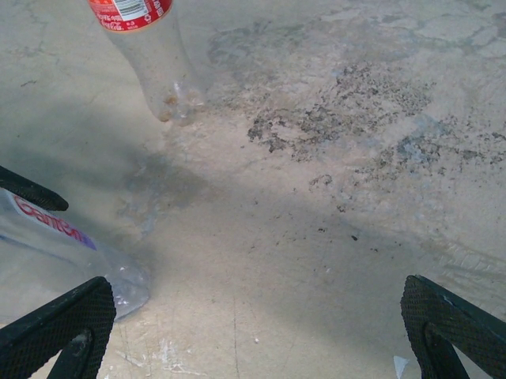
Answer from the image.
> Figure out whether the labelled bottle located at (141, 27) lies left or right of the hand.
(A) right (B) left
B
> How far ahead of the fingertips, along the gripper's axis, is the labelled bottle located at (141, 27)?
(A) 19.3 centimetres (B) 31.1 centimetres
A
> Estimate the vertical offset, in the gripper's own frame, from the end-effector axis to the labelled bottle located at (141, 27).
(A) 7.3 centimetres up (B) 7.3 centimetres down
A
